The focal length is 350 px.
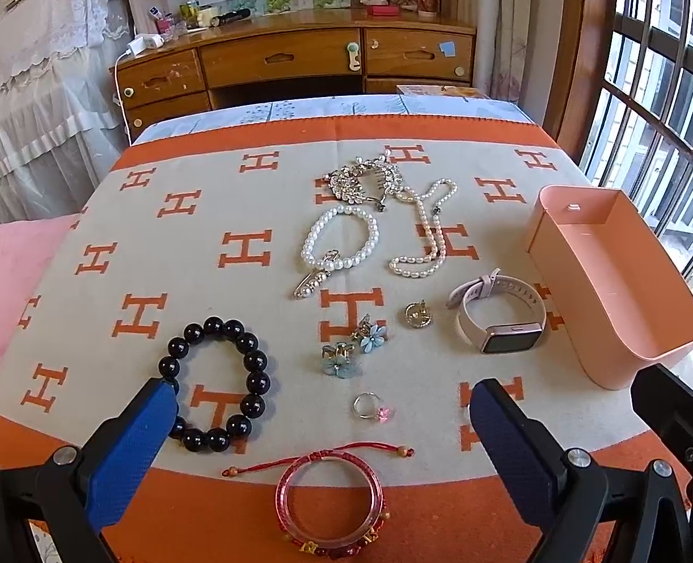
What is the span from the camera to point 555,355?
0.22 m

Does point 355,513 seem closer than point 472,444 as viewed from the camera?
Yes

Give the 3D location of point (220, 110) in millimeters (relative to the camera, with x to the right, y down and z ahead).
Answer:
(-212, -296, 522)

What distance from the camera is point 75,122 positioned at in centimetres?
84.3

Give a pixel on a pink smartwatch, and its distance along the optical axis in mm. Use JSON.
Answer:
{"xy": [499, 314], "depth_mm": 243}

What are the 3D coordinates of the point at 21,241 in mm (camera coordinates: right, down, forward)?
(-745, -95, 537)

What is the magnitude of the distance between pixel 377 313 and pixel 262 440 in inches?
4.63

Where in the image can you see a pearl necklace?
(427, 233)

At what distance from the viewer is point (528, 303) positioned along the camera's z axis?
24.5cm

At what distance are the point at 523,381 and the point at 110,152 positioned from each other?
4.581 ft

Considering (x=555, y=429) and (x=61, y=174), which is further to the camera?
(x=61, y=174)

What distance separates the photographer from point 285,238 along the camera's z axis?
0.30 metres

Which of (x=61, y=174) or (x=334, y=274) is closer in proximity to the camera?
(x=334, y=274)

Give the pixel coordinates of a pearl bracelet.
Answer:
(340, 239)

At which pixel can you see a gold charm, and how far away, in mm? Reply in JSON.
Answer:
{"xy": [415, 315], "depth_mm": 243}

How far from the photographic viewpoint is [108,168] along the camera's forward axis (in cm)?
102.7

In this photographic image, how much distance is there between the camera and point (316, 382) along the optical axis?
0.706 feet

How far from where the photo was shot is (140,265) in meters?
0.29

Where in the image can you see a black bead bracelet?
[215,390]

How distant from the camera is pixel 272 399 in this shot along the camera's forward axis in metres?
0.21

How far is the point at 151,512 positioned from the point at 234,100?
3.819 ft

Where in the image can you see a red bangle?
(329,507)

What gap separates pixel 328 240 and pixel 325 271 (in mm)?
37
